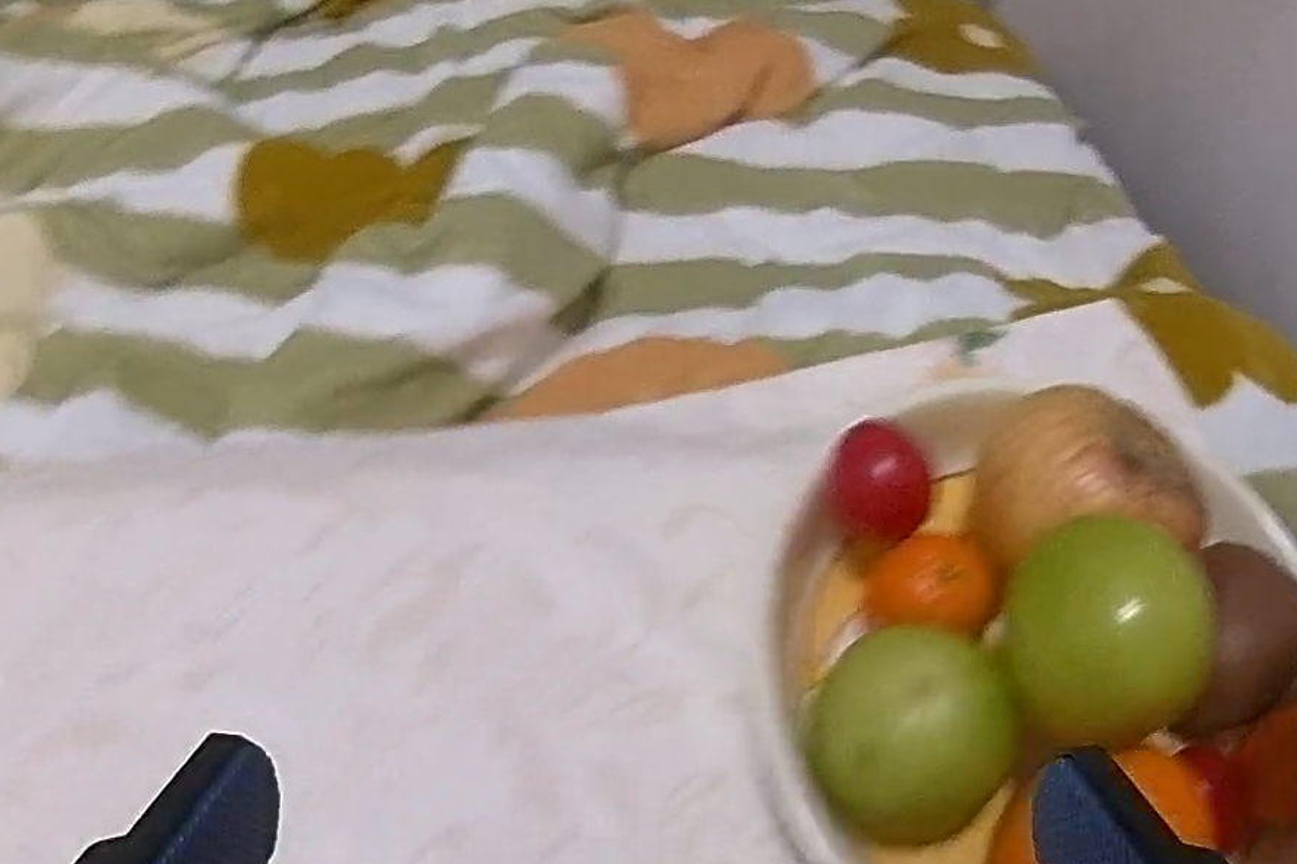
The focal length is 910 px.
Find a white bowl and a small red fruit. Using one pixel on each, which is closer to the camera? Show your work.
White bowl: pixel (799, 766), depth ≈ 19.9 cm
Small red fruit: pixel (876, 479), depth ≈ 23.3 cm
Depths: 19.9 < 23.3
Closer to the camera: white bowl
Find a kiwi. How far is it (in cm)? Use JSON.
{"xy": [1255, 634], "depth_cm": 21.9}
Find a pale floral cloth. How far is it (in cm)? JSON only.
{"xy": [403, 766], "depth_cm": 22.3}
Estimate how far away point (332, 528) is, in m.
0.263
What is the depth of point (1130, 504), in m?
0.211
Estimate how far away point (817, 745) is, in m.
0.200
